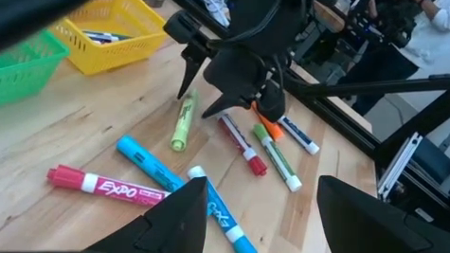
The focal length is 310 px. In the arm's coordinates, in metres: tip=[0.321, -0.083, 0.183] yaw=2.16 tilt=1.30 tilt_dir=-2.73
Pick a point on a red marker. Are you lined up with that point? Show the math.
Red marker: pixel (108, 187)
Going straight down, the gripper lands: below the picture
Offset right in the picture ~ -0.044 m
Offset up in the picture ~ 0.117 m
Picture right, in the arm's axes = (cos(yaw), sin(yaw)) = (cos(2.16), sin(2.16)) = (-0.556, 0.831)
Picture up, in the arm's axes = (-sin(yaw), cos(yaw)) = (-0.831, -0.556)
Move = offset right * picture right + offset up * picture up = -0.044 * (-0.556, 0.831) + 0.117 * (-0.831, -0.556) = (-0.073, -0.102) m
Target = tip + move = (0.321, -0.083) + (-0.073, -0.102) = (0.248, -0.185) m
Length of the move = sqrt((-0.073)**2 + (-0.102)**2) = 0.125 m
Lined up (within 0.02 m)? 0.125 >= 0.02, so no
